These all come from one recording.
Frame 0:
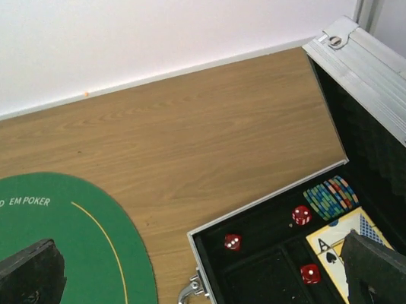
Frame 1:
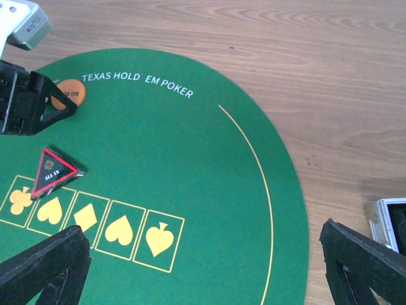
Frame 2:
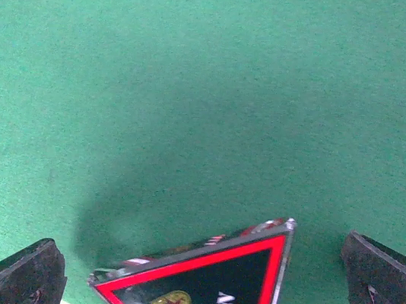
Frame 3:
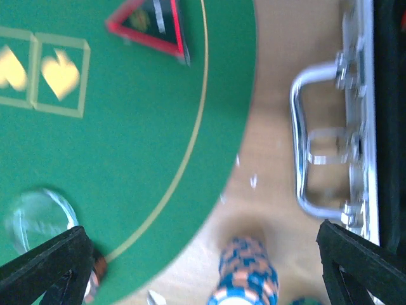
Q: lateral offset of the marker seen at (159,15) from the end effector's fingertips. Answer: left 0.032 m
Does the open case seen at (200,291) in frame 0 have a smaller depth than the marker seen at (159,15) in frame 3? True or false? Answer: false
